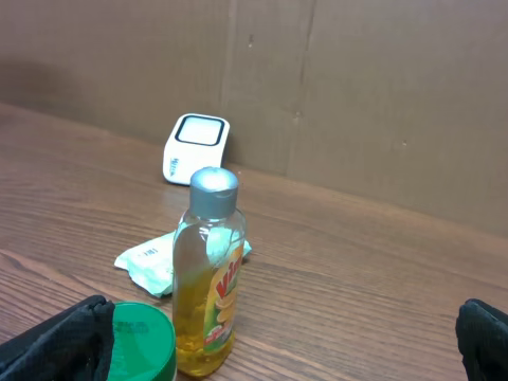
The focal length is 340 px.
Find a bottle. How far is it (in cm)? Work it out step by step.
Pixel: (210, 232)
Edges: (174, 268), (238, 275)
Size in the image = sqrt((238 - 174)^2 + (275 - 268)^2) = 64 px
Actual size: about 4.4 cm
Depth = focal length * actual size / size in the image = 340 * 4.4 / 64 = 23.4 cm
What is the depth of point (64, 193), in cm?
47.8
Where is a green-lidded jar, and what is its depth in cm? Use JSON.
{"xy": [144, 354], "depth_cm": 19.0}
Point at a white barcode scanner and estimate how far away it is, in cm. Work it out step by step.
Pixel: (196, 143)
Edges: (166, 142), (221, 156)
Size in the image = sqrt((221 - 166)^2 + (156 - 142)^2) = 57 px
Actual size: about 9.0 cm
Depth = focal length * actual size / size in the image = 340 * 9.0 / 57 = 53.7 cm
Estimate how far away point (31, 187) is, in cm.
47.4
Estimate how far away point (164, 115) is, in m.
0.692
